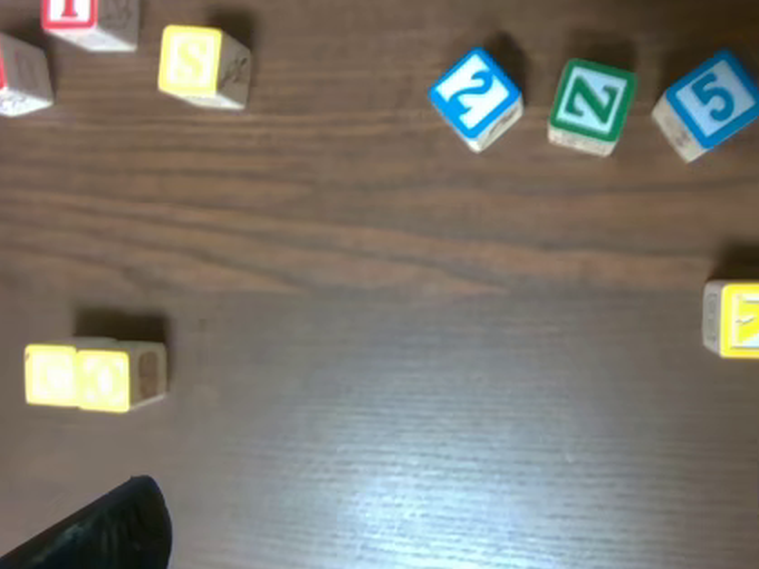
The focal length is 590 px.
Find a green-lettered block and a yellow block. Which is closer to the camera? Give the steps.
Green-lettered block: pixel (595, 89), depth ≈ 24.2 cm
Yellow block: pixel (192, 44), depth ≈ 27.1 cm
Compare the depths: 24.2 < 27.1
Closer: green-lettered block
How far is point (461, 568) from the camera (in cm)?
29.5
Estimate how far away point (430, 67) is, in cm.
28.4
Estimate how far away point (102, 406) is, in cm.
29.1
